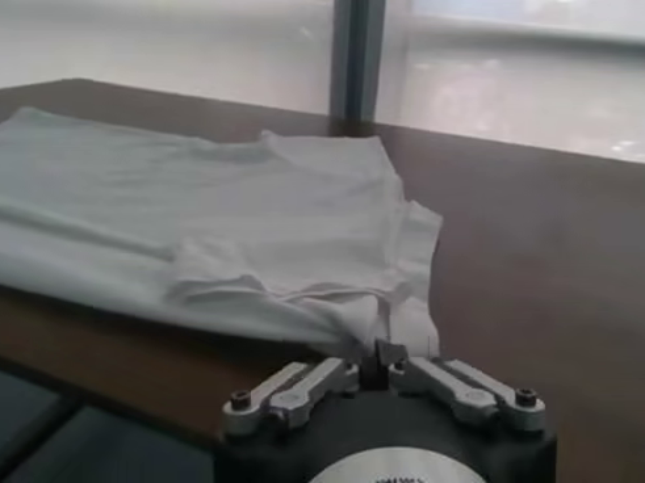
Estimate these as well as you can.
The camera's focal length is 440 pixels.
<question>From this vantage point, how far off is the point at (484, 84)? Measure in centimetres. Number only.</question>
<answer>79.7</answer>
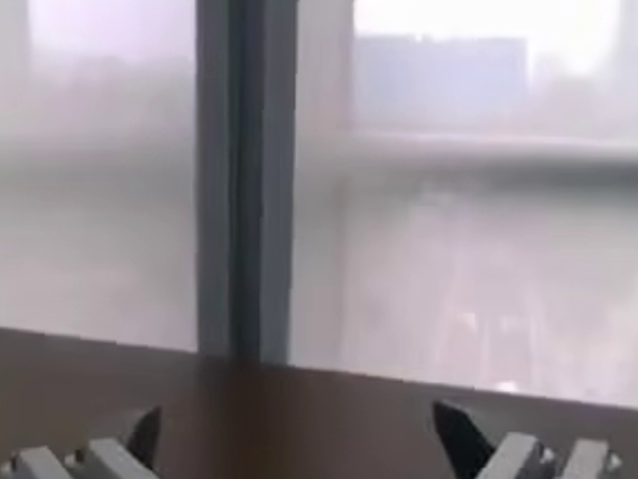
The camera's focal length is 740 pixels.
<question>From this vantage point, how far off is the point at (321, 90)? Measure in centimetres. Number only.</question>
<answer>68.2</answer>
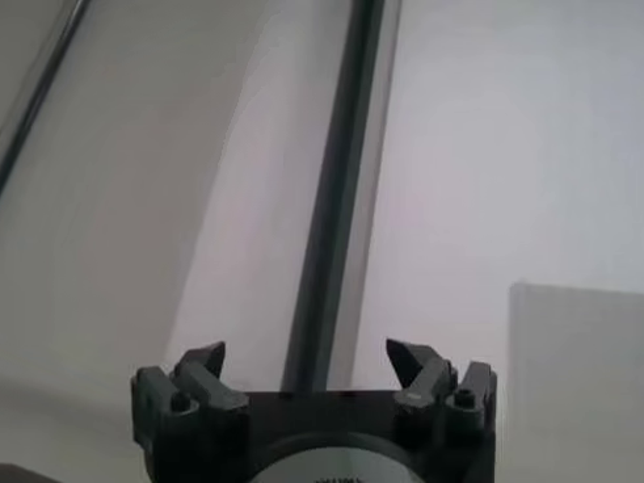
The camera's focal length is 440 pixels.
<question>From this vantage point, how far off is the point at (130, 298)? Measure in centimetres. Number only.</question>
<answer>106.8</answer>
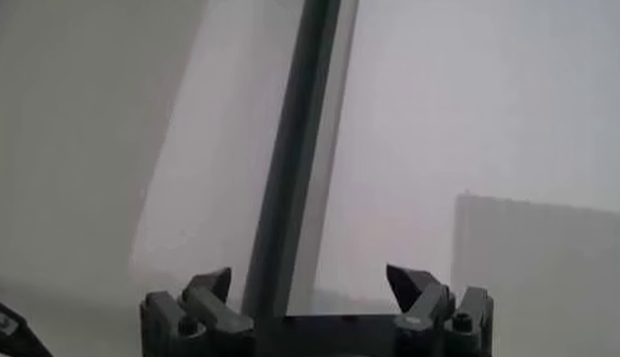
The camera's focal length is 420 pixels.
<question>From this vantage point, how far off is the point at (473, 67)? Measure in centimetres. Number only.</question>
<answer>71.1</answer>
